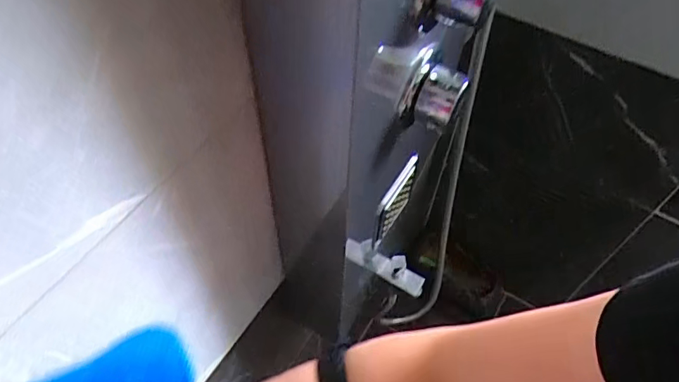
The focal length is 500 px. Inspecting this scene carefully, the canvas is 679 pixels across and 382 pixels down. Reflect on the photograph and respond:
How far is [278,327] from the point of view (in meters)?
0.631

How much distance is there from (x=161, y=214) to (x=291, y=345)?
36.2 centimetres

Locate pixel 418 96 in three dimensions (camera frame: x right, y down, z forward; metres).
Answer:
(0.062, -0.074, 0.396)

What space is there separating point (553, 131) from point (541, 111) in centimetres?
8.7

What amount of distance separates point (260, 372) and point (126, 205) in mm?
401

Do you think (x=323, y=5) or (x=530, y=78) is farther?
(x=530, y=78)

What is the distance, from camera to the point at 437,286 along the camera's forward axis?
0.964 m

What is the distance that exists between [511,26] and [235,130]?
0.402 meters

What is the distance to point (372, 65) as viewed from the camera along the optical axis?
39.9cm

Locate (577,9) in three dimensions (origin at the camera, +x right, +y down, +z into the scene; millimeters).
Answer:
(326, -250, 692)

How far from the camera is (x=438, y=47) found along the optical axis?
1.305 ft

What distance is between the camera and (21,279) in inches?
9.72

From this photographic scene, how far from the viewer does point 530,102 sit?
86.5cm

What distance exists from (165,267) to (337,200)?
35.1 cm

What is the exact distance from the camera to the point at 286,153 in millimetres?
618

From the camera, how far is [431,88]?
15.71 inches

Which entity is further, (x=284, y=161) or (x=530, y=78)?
(x=530, y=78)

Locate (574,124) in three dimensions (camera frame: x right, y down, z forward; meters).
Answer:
(0.449, -0.126, 0.963)

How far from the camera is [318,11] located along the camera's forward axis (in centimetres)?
33.5

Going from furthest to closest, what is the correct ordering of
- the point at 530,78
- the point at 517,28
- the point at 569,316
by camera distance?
the point at 530,78, the point at 517,28, the point at 569,316

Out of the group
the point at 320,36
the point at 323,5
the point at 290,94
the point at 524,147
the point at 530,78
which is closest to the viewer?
the point at 323,5

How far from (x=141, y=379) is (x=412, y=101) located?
27.6 cm

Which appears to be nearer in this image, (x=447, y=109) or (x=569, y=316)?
(x=569, y=316)
